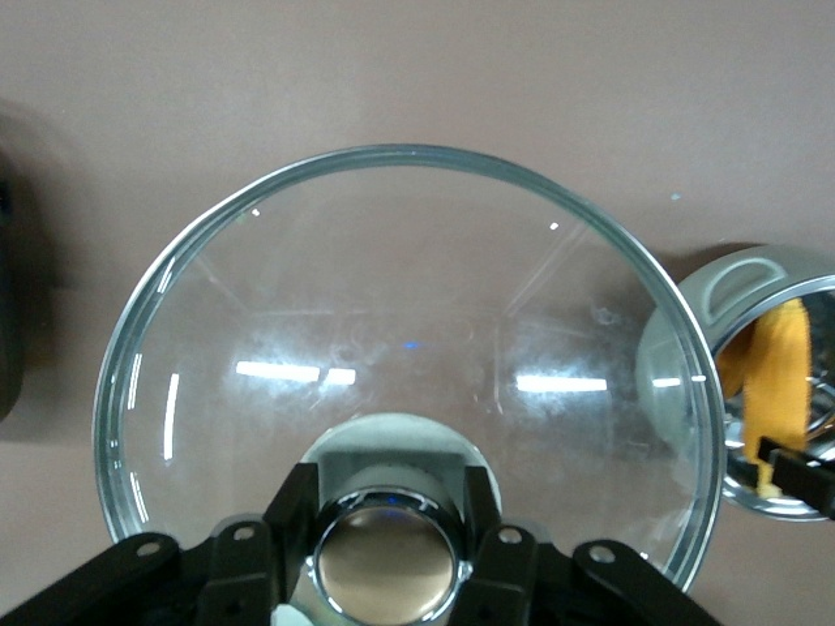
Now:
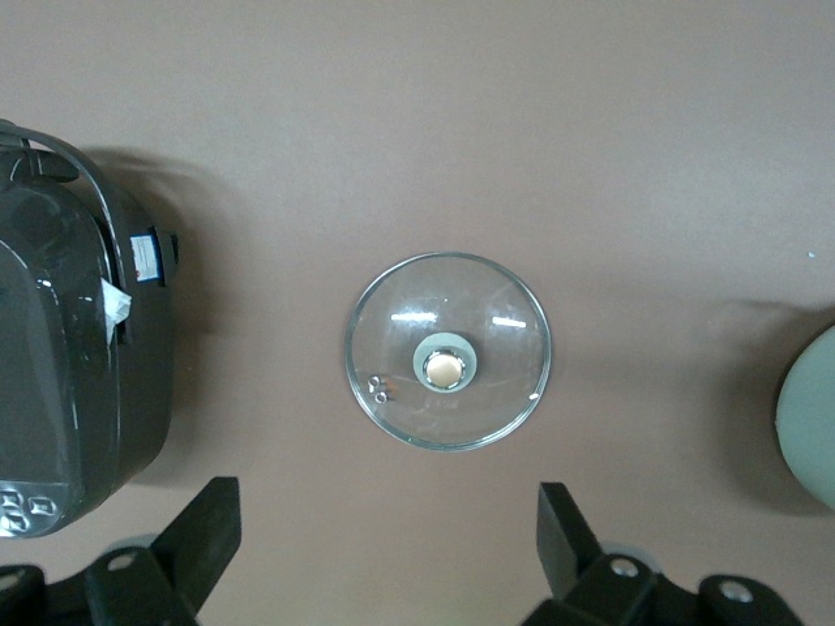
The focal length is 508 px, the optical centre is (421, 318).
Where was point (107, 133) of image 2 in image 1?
out of view
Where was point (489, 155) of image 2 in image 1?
[331, 90]
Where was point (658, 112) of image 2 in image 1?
[509, 39]
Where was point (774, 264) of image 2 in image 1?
[638, 207]
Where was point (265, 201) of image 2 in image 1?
[99, 144]
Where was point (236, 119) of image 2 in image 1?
[54, 50]
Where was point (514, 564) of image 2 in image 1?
hidden
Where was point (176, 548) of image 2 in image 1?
on the gripper
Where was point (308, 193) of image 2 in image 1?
[143, 135]
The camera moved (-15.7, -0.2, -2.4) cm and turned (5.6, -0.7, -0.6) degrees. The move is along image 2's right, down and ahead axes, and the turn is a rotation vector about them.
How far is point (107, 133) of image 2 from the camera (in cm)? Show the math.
Match in image 1: out of view, so can't triangulate
Depth by eye ≈ 57.4 cm
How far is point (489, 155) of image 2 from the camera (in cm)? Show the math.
Match in image 1: (331, 90)
Lens distortion: small
Corrected for the turn = (331, 90) rotated by (-5.6, 0.7, 0.6) degrees = (343, 147)
Disparity in x = 343 - 489 = -146 px
Pixels from centre = 343 - 421 = -78 px
Depth = (focal length · move right - pixels from centre · move ahead) / disparity = (508 · (-15.7) - (-78) · (-2.4)) / (-146) = (-7975.6 - 187.2) / (-146) = -8162.8 / (-146) = 55.9 cm
